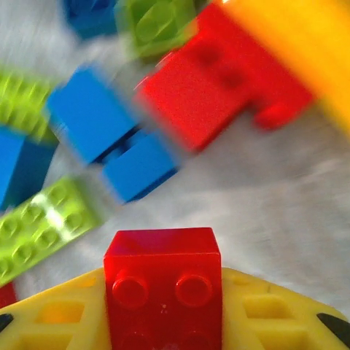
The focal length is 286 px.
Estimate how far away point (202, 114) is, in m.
0.128
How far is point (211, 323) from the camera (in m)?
0.075
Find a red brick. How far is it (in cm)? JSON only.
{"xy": [162, 280], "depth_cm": 7.4}
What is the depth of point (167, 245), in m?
0.079
